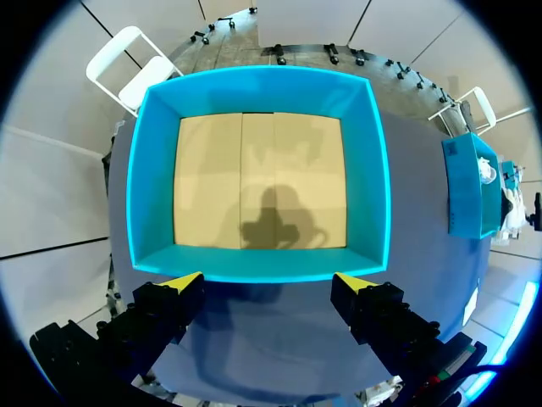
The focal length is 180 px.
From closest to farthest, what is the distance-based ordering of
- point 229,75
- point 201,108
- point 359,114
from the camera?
point 229,75
point 359,114
point 201,108

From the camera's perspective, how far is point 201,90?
247mm

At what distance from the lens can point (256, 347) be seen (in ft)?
1.128

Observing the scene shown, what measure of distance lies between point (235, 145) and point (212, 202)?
12.2 centimetres

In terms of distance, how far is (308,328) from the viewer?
345mm

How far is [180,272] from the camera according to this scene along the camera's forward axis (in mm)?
203

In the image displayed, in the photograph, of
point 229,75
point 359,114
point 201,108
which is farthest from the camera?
point 201,108

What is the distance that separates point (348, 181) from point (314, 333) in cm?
36.0

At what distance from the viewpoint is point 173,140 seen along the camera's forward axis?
31.9 cm

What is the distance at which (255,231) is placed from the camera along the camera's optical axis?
34.1 centimetres

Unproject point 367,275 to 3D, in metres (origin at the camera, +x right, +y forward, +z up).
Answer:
(0.225, 0.348, -0.157)

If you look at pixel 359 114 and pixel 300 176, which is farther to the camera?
pixel 300 176

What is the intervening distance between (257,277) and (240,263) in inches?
2.34

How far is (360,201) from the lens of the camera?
284 mm

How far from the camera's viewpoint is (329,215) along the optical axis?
341mm

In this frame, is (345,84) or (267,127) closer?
(345,84)

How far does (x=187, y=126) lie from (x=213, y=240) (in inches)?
9.93

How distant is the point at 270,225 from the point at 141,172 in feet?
0.823

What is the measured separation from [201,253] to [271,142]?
0.819 feet

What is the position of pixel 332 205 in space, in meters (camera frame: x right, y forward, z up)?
(0.125, 0.341, 0.004)

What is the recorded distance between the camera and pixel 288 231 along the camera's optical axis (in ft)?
1.119

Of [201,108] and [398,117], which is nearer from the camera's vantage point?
[201,108]

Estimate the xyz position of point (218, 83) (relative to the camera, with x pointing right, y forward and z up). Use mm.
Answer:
(-84, 234, 203)
